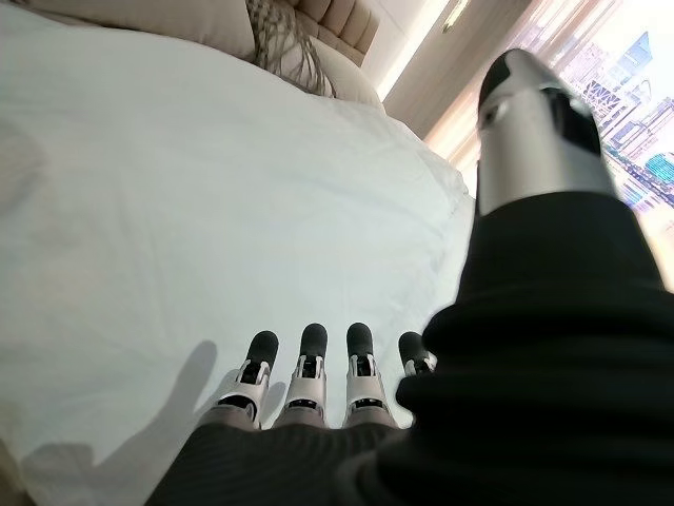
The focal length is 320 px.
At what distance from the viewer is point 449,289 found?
441 mm

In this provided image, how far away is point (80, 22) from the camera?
1.961 ft

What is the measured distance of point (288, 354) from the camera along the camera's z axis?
264 millimetres

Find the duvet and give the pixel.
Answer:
(158, 211)
